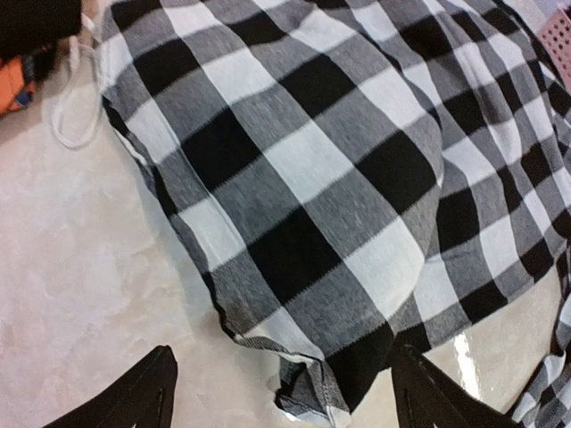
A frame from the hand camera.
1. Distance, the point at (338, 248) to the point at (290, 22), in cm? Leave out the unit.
18.4
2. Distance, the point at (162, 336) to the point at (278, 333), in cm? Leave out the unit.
7.4
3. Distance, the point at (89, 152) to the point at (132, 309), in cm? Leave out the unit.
11.2
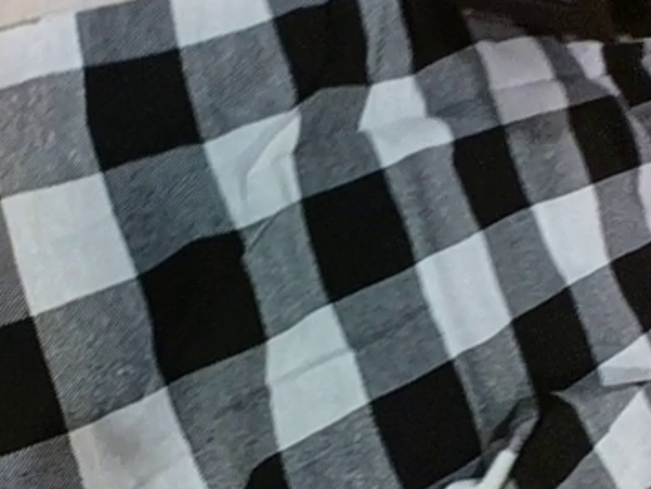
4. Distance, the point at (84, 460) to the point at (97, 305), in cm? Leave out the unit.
4.9
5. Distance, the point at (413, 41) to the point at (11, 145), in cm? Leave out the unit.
16.8
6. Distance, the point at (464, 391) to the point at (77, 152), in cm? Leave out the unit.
16.9
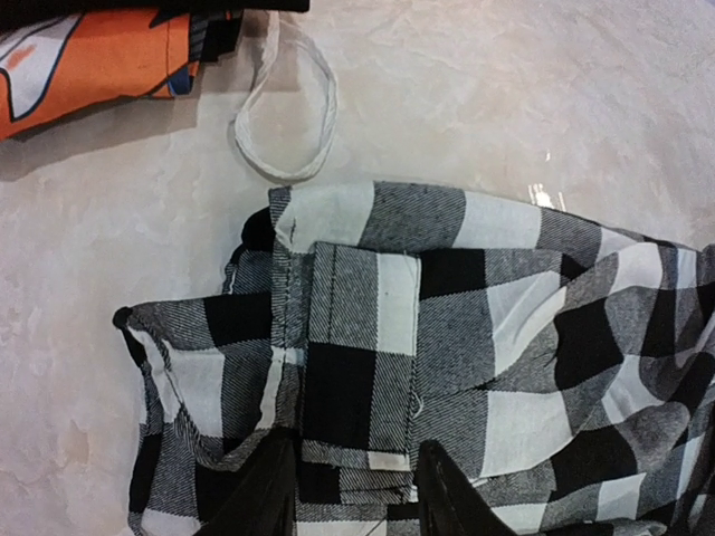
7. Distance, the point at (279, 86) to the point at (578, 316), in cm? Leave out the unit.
18.7
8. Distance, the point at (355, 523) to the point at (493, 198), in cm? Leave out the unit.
15.2
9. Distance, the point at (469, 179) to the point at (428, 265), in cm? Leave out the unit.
5.7
